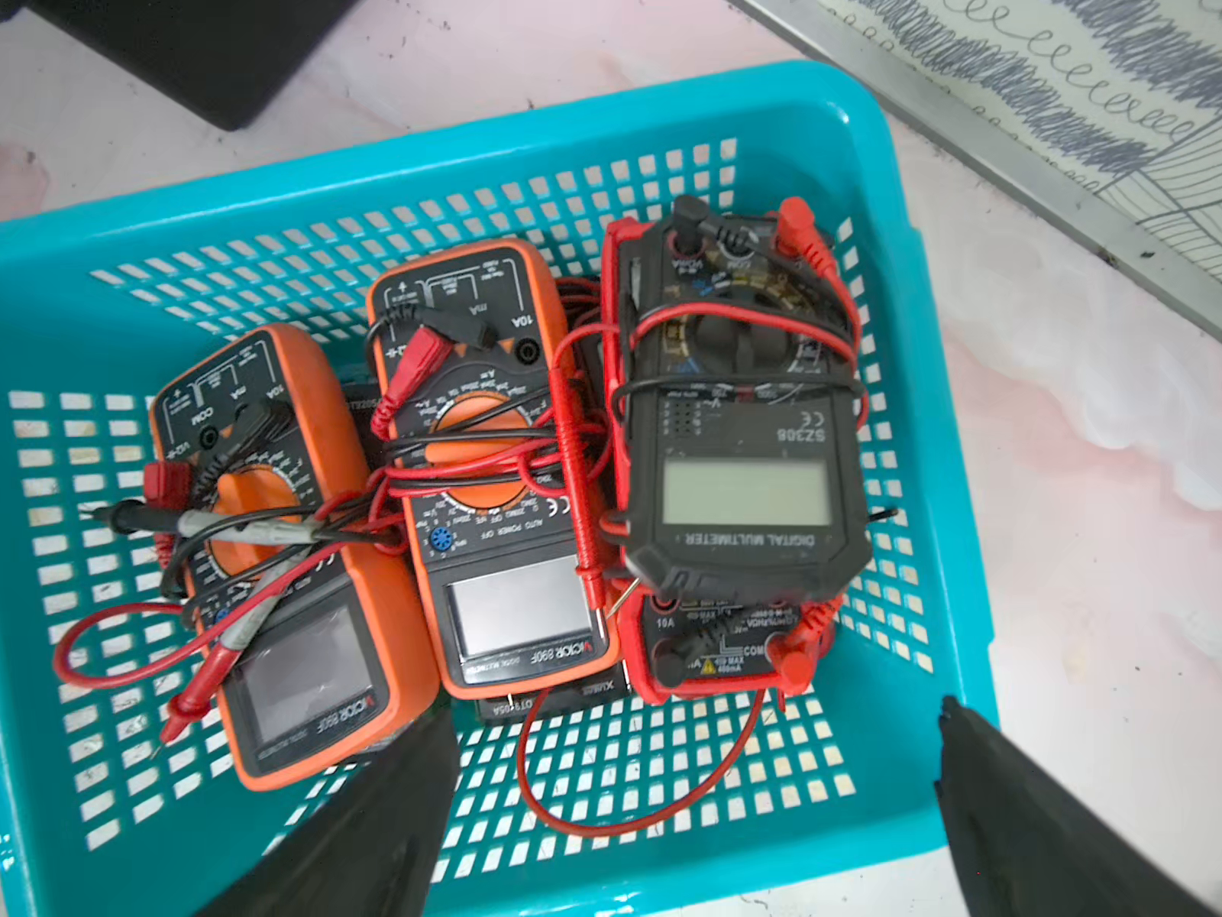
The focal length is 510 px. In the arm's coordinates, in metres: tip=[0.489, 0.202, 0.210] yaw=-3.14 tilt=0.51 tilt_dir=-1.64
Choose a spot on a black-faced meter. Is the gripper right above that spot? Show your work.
Black-faced meter: at (741, 445)
Going straight down, the gripper lands at: (680, 613)
Error right in the image: about 0.015 m
Error up in the image: about 0.054 m
Image right, in the arm's axes = (cos(yaw), sin(yaw)) = (cos(-3.14), sin(-3.14)) = (-1.000, -0.002)
Image up, in the arm's axes = (-sin(yaw), cos(yaw)) = (0.002, -1.000)
Move = error right * image right + error up * image up = 0.015 * (-1.000, -0.002) + 0.054 * (0.002, -1.000) = (-0.015, -0.054) m
Goal = tip + move = (0.489, 0.202) + (-0.015, -0.054) = (0.474, 0.148) m
Distance to move = sqrt((-0.015)^2 + (-0.054)^2) = 0.056 m
Lined up (within 0.02 m)? 0.056 >= 0.02, so no
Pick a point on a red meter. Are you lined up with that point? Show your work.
Red meter: at (716, 660)
Going straight down, the gripper lands at: (680, 613)
Error right in the image: about 0.013 m
Error up in the image: about -0.016 m
Image right, in the arm's axes = (cos(yaw), sin(yaw)) = (cos(-3.14), sin(-3.14)) = (-1.000, -0.002)
Image up, in the arm's axes = (-sin(yaw), cos(yaw)) = (0.002, -1.000)
Move = error right * image right + error up * image up = 0.013 * (-1.000, -0.002) + (-0.016) * (0.002, -1.000) = (-0.013, 0.016) m
Goal = tip + move = (0.489, 0.202) + (-0.013, 0.016) = (0.476, 0.218) m
Distance to move = sqrt((-0.013)^2 + 0.016^2) = 0.021 m
Lined up (within 0.02 m)? 0.021 >= 0.02, so no
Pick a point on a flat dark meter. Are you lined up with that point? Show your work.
Flat dark meter: at (549, 704)
Going straight down, the gripper lands at: (680, 613)
Error right in the image: about -0.062 m
Error up in the image: about -0.059 m
Image right, in the arm's axes = (cos(yaw), sin(yaw)) = (cos(-3.14), sin(-3.14)) = (-1.000, -0.002)
Image up, in the arm's axes = (-sin(yaw), cos(yaw)) = (0.002, -1.000)
Move = error right * image right + error up * image up = -0.062 * (-1.000, -0.002) + (-0.059) * (0.002, -1.000) = (0.062, 0.059) m
Goal = tip + move = (0.489, 0.202) + (0.062, 0.059) = (0.551, 0.261) m
Distance to move = sqrt(0.062^2 + 0.059^2) = 0.086 m
Lined up (within 0.02 m)? 0.086 >= 0.02, so no
